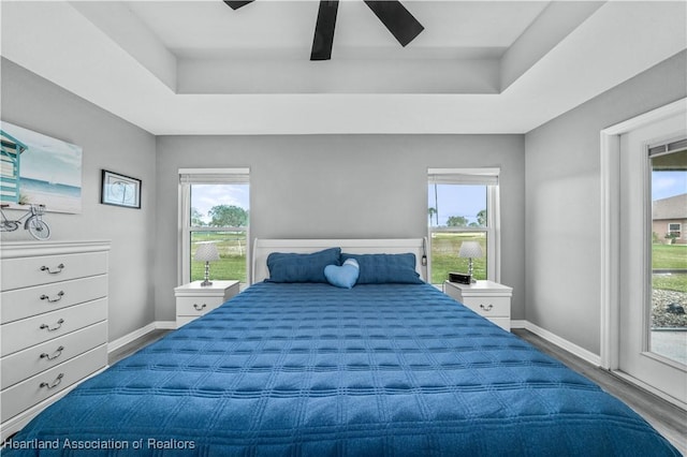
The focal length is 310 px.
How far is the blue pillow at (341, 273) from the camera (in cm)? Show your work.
Edges: (323, 273), (359, 273)
Actual size: about 33.2 cm
Apparent size = 359 - 323 = 36 px
Depth = focal length * actual size / apparent size = 310 * 33.2 / 36 = 285.9 cm
